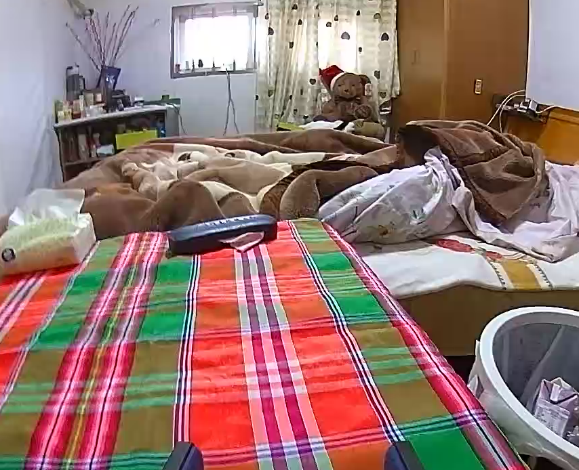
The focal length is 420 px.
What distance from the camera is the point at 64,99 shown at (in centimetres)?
229.2

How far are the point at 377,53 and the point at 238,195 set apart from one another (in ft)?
7.353

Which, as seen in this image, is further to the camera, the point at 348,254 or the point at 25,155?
the point at 25,155

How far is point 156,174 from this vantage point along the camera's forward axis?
1074 mm

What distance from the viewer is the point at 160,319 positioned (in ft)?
1.221

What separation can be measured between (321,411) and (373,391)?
0.044 meters

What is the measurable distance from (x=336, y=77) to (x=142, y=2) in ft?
4.601

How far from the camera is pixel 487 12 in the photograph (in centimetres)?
190.8

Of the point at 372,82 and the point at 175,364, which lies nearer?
the point at 175,364

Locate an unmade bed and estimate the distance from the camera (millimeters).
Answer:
(506, 267), 792 millimeters

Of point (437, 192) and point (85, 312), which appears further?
point (437, 192)

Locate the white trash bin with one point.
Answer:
[495,342]

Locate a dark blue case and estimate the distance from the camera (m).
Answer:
(222,230), 0.536 m

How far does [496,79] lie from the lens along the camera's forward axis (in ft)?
6.641

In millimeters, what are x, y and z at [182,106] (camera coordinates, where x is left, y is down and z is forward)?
(704, -896, 2679)

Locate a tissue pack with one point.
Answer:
[45, 242]

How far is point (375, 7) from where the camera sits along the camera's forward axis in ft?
8.206

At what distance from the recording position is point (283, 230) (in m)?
0.599

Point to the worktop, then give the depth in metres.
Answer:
(140, 382), 0.282 metres

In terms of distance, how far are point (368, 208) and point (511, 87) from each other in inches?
72.51

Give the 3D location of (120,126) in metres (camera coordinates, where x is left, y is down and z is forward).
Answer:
(1.038, -0.732, 2.425)

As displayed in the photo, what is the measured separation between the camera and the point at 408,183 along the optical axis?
873 mm
